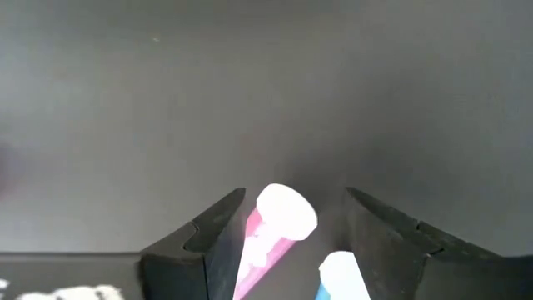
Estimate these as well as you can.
[request] What's the distance from the claw tips to the white cap at (286, 211) (centimeters)?
[reply] About 1.1 centimeters.
